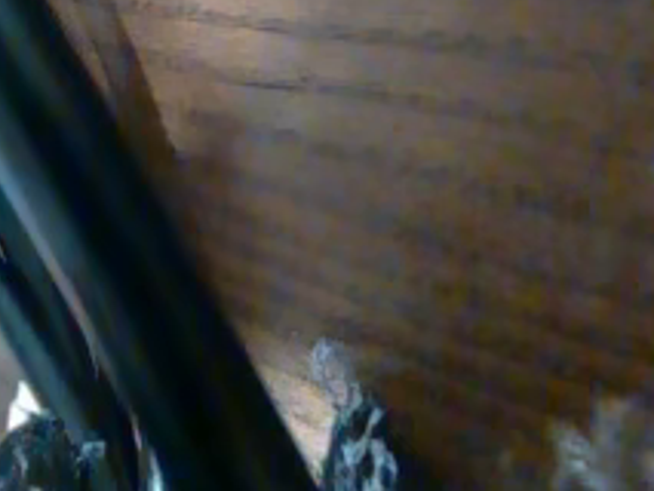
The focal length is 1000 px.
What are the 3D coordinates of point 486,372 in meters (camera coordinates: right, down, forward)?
(0.013, 0.010, 0.085)

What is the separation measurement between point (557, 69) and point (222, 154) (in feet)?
0.114

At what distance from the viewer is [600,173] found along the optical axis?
72 millimetres

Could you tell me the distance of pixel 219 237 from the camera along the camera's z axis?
0.099 meters

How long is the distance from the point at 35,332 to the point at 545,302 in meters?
0.055

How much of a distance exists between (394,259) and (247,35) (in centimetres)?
2.3

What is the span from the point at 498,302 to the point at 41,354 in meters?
0.051

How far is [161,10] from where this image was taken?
0.300ft

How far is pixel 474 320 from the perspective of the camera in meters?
0.084

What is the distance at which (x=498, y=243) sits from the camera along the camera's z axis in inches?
3.14

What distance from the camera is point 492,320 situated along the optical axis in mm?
83

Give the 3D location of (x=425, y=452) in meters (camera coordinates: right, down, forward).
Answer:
(0.008, 0.018, 0.093)

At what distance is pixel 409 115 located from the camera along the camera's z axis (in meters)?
0.080

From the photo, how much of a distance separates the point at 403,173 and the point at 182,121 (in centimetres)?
2.5

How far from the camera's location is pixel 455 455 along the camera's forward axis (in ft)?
0.299

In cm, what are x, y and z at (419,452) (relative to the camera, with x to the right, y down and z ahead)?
(0.8, 1.8, 9.4)

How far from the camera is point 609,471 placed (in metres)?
0.082
